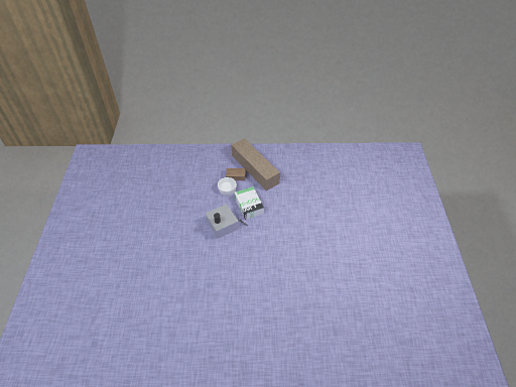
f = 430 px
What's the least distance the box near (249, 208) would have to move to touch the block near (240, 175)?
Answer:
About 5 cm.
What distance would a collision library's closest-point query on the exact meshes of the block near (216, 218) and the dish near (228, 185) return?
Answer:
About 5 cm.
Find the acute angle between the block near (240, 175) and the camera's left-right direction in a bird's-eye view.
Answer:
About 1°.
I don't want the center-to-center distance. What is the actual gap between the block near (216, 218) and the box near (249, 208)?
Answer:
About 3 cm.
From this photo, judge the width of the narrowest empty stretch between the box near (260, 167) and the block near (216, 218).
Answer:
About 13 cm.
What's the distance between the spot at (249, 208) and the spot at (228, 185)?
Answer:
About 12 cm.
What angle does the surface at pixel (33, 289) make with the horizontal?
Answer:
About 0°.
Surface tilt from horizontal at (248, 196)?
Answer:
About 0°.
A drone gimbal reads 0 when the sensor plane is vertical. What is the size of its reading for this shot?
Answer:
About 50°.
